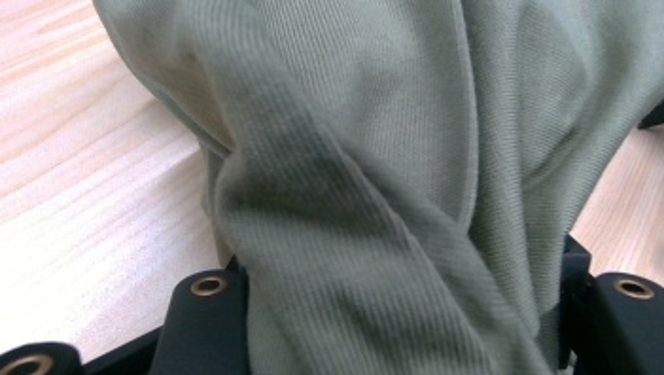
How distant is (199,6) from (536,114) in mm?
59

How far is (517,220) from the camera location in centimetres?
6.6

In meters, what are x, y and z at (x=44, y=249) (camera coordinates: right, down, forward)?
(-0.103, 0.022, 0.153)

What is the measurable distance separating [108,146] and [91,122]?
1.6 centimetres

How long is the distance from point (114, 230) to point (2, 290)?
0.037 meters

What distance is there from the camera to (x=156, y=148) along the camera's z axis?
0.182 metres

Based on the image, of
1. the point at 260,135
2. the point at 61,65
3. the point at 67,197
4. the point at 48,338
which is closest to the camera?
the point at 260,135

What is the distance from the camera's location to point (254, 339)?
0.203ft

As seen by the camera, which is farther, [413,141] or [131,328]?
[131,328]

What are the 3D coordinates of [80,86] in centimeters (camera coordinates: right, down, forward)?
(-11.4, -4.6, 19.3)

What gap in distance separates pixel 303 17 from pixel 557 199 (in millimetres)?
54

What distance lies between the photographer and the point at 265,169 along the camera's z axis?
0.061 metres

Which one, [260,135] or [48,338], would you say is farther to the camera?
[48,338]

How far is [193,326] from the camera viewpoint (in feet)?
0.210

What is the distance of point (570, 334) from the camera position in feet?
0.238

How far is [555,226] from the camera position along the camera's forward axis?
0.069 m

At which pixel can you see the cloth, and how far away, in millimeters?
(383, 171), 61 millimeters

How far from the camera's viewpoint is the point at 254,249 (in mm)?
63
